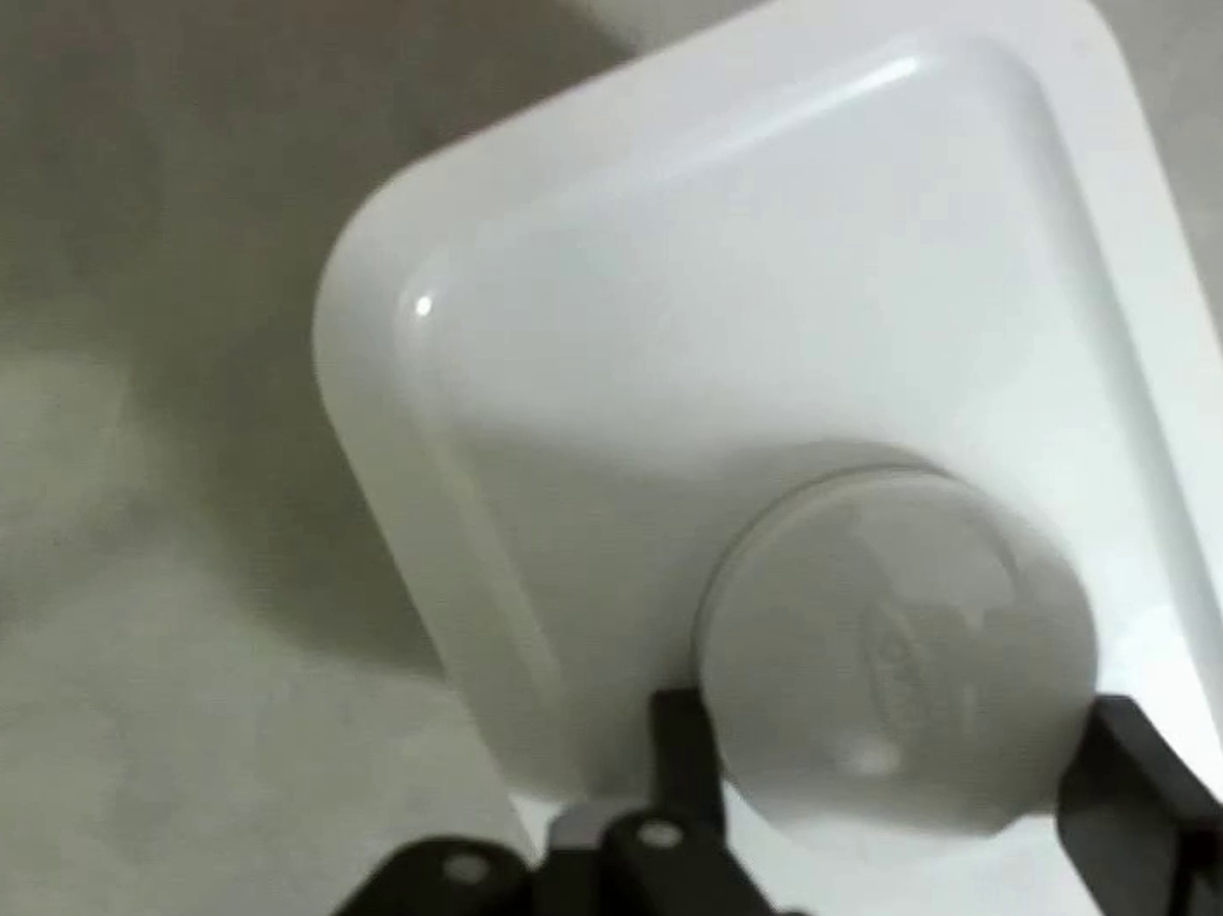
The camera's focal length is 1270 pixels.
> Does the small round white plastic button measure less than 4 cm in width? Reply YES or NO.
NO
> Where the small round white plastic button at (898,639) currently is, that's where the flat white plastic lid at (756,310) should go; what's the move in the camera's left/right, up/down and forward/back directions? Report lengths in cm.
Right: 1.8 cm, then down: 4.0 cm, then forward: 0.6 cm
